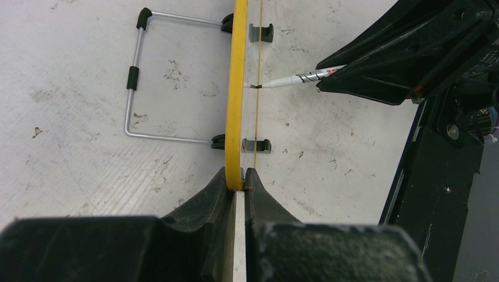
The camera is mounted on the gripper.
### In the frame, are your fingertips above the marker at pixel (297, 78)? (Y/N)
N

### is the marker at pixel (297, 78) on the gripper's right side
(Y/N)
Y

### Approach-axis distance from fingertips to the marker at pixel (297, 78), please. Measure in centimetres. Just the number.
12.2

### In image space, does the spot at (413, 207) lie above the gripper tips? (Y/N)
N

